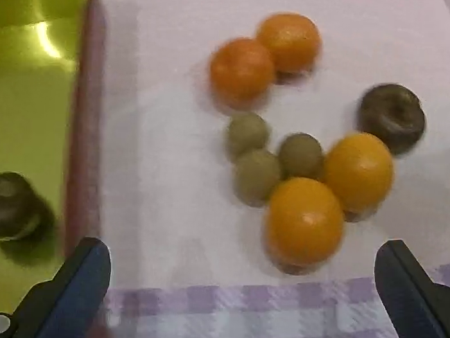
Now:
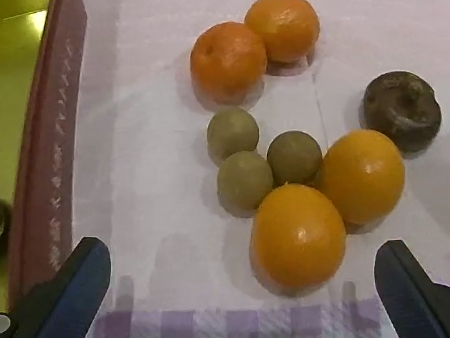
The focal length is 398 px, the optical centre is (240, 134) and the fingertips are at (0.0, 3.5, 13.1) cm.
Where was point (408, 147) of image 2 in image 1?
[397, 149]
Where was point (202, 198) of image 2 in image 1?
[219, 191]
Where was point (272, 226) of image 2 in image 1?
[283, 211]
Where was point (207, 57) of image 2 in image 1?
[224, 68]
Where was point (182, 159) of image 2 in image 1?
[201, 157]
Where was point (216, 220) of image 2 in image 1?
[233, 209]
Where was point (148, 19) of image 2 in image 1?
[164, 29]
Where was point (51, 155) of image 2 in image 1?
[85, 150]
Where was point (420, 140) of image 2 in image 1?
[408, 143]
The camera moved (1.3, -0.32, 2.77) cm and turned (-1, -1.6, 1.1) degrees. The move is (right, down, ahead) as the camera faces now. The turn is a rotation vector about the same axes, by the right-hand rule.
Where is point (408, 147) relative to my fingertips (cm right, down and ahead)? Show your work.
Match in image 1: (397, 149)
Lens distortion: too large to triangulate
Depth ≈ 19.0 cm
Right of the camera ≈ 8.6 cm
Down from the camera ≈ 0.7 cm
From the fingertips = (right, down, depth) - fingertips = (8.6, 0.7, 19.0) - (0.0, 3.5, 13.1) = (8.6, -2.8, 5.9) cm
If I closed now, would that point be between the fingertips? no
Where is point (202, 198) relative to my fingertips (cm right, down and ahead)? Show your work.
Match in image 1: (219, 191)
Lens distortion: small
With the camera's turn undone = (219, 191) rotated by (1, 1.6, -1.1) degrees = (231, 184)
Shift in x = 231 - 202 = 29 px
Pixels from centre = 231 - 240 = -9 px
Depth = (focal length · move right - pixels from centre · move ahead) / shift = (398 · 1.3 - (-9) · 2.77) / 29 = (517.4 - (-24.93)) / 29 = 542.33 / 29 = 18.7 cm
Right of the camera = (x - centre x) · depth / focal length = (202 - 240) · 18.7 / 398 = -1.8 cm
Down from the camera = (y - centre y) · depth / focal length = (198 - 134) · 18.7 / 398 = 3.0 cm
From the fingertips = (right, down, depth) - fingertips = (-1.8, 3.0, 18.7) - (0.0, 3.5, 13.1) = (-1.8, -0.5, 5.6) cm
If I closed now, would that point be between the fingertips? no
